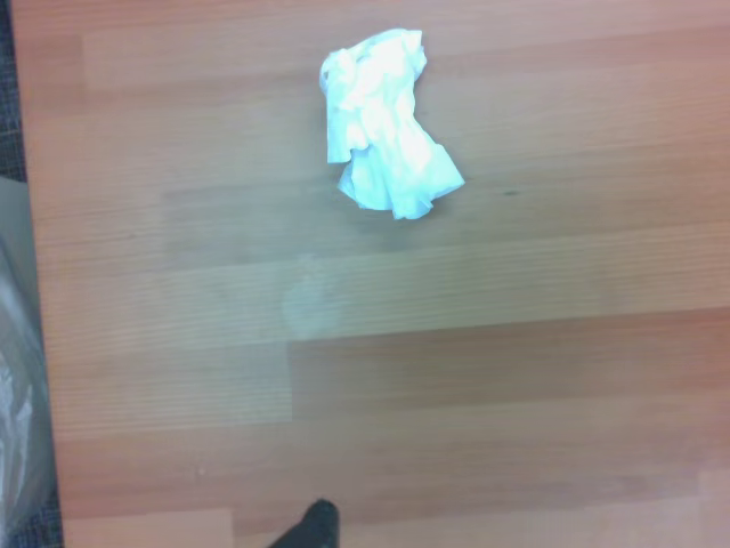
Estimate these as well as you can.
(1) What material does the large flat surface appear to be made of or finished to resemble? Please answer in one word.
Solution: Wood
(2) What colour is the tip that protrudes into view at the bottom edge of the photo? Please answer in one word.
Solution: Black
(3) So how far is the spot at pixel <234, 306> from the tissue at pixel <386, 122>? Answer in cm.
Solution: 12.3 cm
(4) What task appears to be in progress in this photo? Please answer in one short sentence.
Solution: The task is not certain, but it may involve picking up the crumpled tissue or wiping the surface with it.
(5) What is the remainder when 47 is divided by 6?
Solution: The remainder is 5.
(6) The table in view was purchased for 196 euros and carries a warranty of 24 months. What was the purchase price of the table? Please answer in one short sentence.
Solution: The table was purchased for 196 euros.
